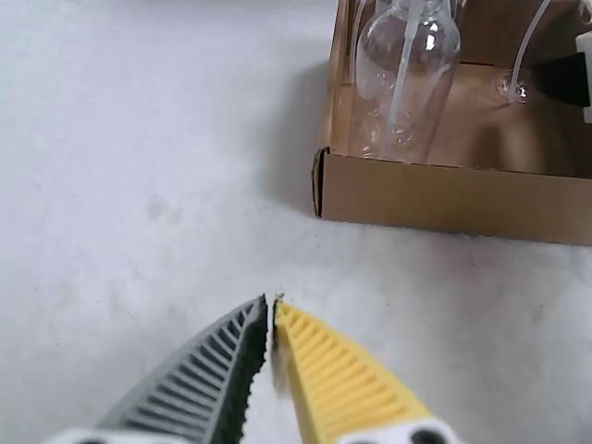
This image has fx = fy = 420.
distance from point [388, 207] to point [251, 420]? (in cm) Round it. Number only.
11
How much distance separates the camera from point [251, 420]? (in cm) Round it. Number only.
17
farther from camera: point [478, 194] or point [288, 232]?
point [288, 232]
